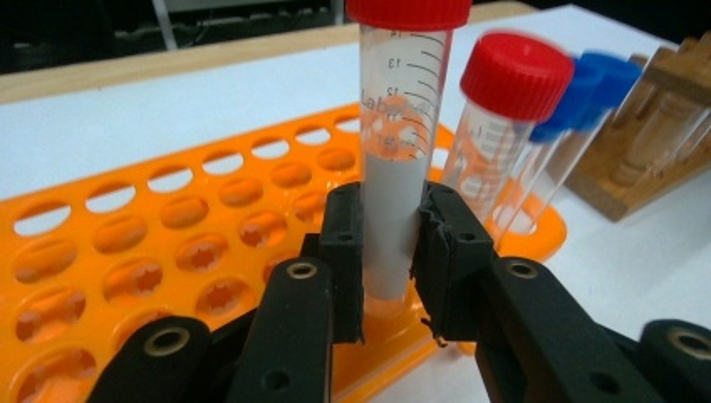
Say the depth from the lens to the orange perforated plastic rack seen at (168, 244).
Approx. 5.1 in
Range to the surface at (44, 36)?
Approx. 56.2 in
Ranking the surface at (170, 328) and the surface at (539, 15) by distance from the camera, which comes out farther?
The surface at (539, 15)
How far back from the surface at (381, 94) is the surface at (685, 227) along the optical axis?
Approx. 6.2 in
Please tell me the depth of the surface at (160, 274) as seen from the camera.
Approx. 4.9 in
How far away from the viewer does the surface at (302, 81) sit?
Approx. 12.4 in
